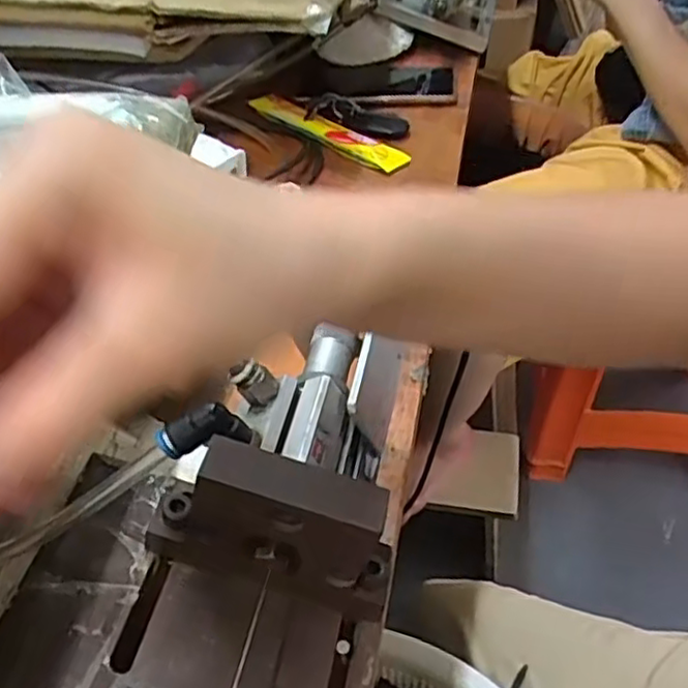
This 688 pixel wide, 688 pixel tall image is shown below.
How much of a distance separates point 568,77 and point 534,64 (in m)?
0.07

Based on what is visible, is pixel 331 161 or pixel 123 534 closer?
pixel 123 534

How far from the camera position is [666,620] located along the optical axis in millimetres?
1106

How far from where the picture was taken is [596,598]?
3.710 ft

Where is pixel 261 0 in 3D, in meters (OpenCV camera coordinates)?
(-0.072, -0.299, 0.611)

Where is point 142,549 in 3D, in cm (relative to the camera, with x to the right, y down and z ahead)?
(-8.6, 8.8, 29.4)

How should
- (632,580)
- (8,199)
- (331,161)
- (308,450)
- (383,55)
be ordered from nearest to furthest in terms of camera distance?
1. (8,199)
2. (308,450)
3. (331,161)
4. (383,55)
5. (632,580)

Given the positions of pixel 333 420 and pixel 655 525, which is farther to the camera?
pixel 655 525

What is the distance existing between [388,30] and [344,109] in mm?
168

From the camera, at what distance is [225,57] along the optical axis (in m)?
0.75

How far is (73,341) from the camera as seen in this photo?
152 mm

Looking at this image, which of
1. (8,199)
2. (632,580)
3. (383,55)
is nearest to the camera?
(8,199)

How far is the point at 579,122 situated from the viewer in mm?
1098

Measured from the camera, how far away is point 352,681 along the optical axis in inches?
11.11

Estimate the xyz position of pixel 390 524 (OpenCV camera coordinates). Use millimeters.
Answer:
(24, 92, 355)

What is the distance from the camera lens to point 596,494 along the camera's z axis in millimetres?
1209

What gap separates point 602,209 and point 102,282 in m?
0.20

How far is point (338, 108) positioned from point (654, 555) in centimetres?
89.5

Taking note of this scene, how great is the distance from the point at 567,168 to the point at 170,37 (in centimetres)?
44.2

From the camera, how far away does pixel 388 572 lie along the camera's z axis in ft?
0.96

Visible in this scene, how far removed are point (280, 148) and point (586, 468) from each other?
0.85 m

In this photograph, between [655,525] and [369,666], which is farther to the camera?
[655,525]

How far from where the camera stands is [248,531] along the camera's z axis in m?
0.27
